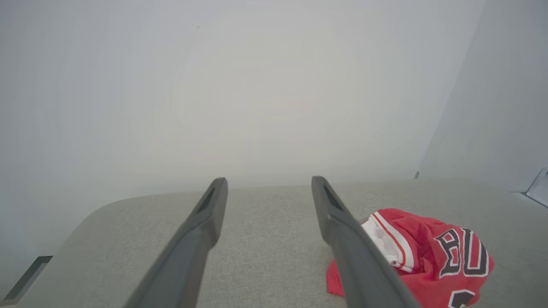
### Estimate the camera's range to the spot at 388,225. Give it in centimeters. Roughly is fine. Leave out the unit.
29

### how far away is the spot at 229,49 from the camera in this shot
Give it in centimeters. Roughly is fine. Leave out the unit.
47

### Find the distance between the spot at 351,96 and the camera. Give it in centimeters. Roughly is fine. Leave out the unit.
59

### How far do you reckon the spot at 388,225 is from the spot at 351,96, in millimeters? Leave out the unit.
400

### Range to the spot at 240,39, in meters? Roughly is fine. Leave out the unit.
0.46

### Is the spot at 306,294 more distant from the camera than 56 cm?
Nope.

